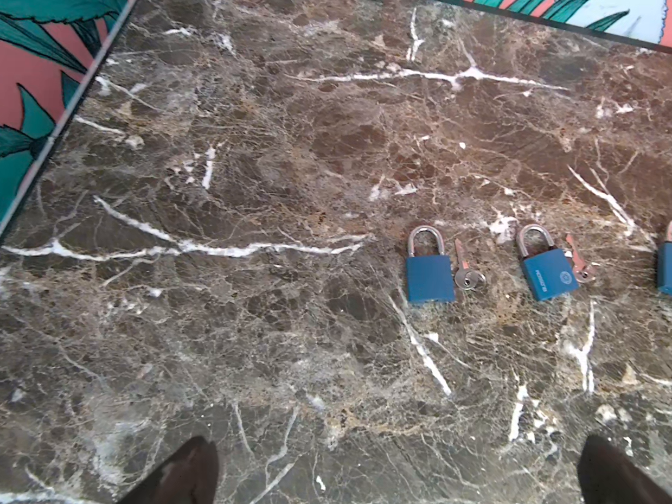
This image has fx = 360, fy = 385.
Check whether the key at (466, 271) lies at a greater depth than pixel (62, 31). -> no
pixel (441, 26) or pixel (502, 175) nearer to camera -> Pixel (502, 175) is closest.
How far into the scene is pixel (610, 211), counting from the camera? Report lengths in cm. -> The depth is 30.3 cm.
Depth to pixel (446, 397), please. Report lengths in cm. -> The camera is 27.0 cm from pixel (446, 397).
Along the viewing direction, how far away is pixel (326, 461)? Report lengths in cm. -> Looks like 26.6 cm.
